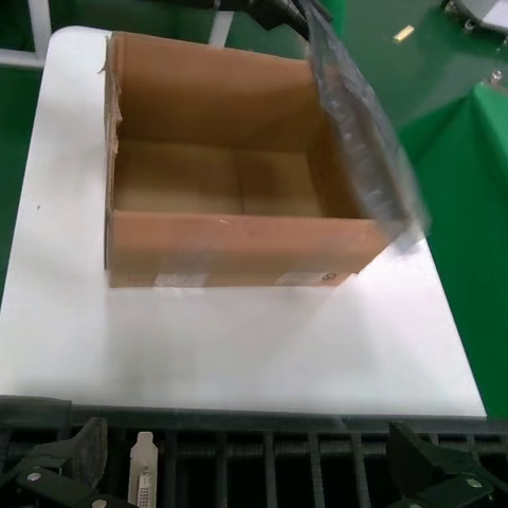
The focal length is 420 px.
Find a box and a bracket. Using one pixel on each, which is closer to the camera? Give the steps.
Box: pixel (232, 249), depth ≈ 42.9 cm
Bracket: pixel (144, 470), depth ≈ 29.2 cm
Compare the depths: 29.2 < 42.9
Closer: bracket
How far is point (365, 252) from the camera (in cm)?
47.4
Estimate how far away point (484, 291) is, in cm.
87.2
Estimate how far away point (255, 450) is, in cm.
32.7
